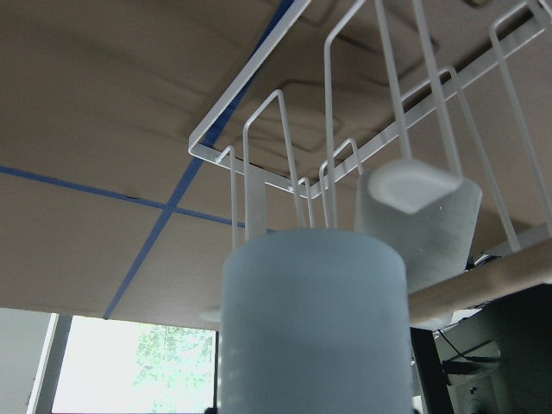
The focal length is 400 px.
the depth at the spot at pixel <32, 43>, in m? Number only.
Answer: 0.246
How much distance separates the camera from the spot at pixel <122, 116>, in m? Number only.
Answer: 0.301
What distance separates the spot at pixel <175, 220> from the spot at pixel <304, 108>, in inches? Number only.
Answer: 8.0
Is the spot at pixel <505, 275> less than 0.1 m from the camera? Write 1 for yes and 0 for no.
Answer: 0
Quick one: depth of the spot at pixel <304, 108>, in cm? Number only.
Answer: 30.1
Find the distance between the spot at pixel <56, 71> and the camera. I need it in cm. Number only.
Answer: 26.3
